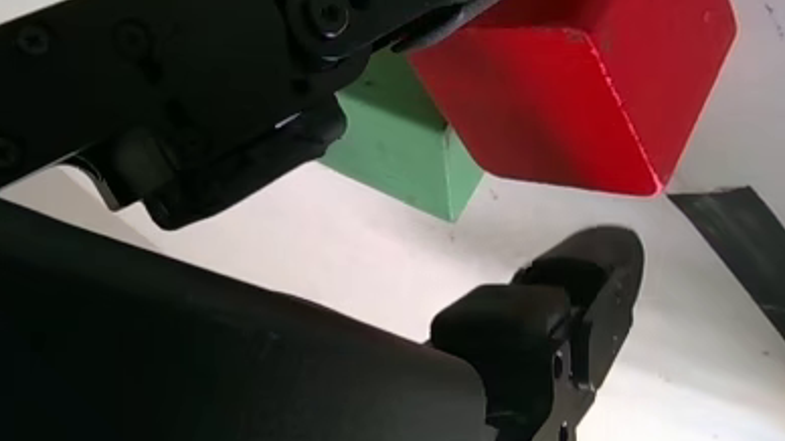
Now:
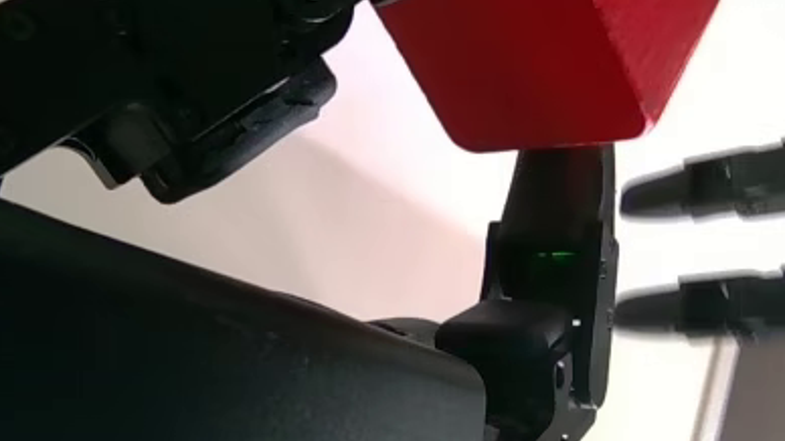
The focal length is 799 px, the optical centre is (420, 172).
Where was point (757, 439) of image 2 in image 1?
out of view
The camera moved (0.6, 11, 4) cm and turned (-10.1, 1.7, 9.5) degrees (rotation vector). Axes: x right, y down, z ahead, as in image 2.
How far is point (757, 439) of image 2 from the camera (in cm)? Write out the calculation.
In image 1: out of view, so can't triangulate
Depth ≈ 170.2 cm
